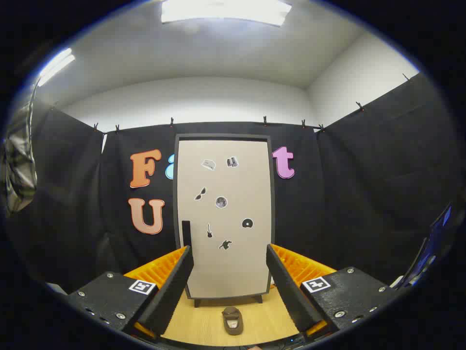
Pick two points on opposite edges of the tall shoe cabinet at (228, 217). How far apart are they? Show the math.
Physical size ≈ 34.6 cm
Edges: (178, 219), (274, 217)
Size in pixels = √((274 - 178)² + (219 - 217)²) = 96 px
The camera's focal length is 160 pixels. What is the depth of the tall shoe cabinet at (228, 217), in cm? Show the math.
Depth = focal length · physical size / size in pixels = 160 · 34.6 / 96 = 57.7 cm
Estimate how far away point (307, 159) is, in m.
1.185
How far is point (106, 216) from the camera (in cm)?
94.3
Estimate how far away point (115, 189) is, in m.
1.010
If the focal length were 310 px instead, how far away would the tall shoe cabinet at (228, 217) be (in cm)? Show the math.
Depth = focal length · physical size / size in pixels = 310 · 34.6 / 96 = 111.7 cm
